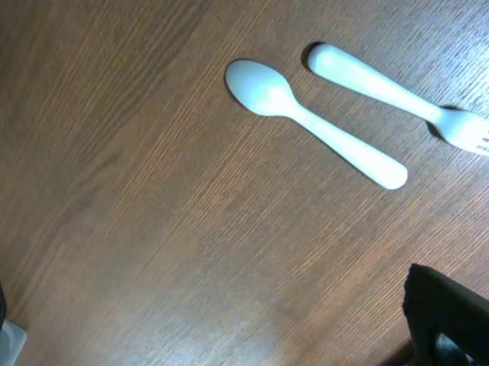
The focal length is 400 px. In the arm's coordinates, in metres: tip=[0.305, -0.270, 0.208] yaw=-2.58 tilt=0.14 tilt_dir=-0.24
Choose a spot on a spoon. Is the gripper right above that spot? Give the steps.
Spoon: at (259, 86)
Spot straight below the gripper: (223, 99)
Gap right in the image: about 0.025 m
Gap up in the image: about 0.013 m
Image right, in the arm's axes = (cos(yaw), sin(yaw)) = (cos(-2.58), sin(-2.58)) = (-0.846, -0.533)
Image up, in the arm's axes = (-sin(yaw), cos(yaw)) = (0.533, -0.846)
Move = gap right * image right + gap up * image up = 0.025 * (-0.846, -0.533) + 0.013 * (0.533, -0.846) = (-0.014, -0.024) m
Target = tip + move = (0.305, -0.270) + (-0.014, -0.024) = (0.291, -0.294) m
Length of the move = sqrt((-0.014)^2 + (-0.024)^2) = 0.028 m
Lined up (within 0.02 m)? 0.028 >= 0.02, so no
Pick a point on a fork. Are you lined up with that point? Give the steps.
Fork: at (464, 128)
Spot straight below the gripper: (223, 99)
Gap right in the image: about 0.169 m
Gap up in the image: about -0.014 m
Image right, in the arm's axes = (cos(yaw), sin(yaw)) = (cos(-2.58), sin(-2.58)) = (-0.846, -0.533)
Image up, in the arm's axes = (-sin(yaw), cos(yaw)) = (0.533, -0.846)
Move = gap right * image right + gap up * image up = 0.169 * (-0.846, -0.533) + (-0.014) * (0.533, -0.846) = (-0.150, -0.078) m
Target = tip + move = (0.305, -0.270) + (-0.150, -0.078) = (0.155, -0.348) m
Length of the move = sqrt((-0.150)^2 + (-0.078)^2) = 0.169 m
Lined up (within 0.02 m)? 0.169 >= 0.02, so no
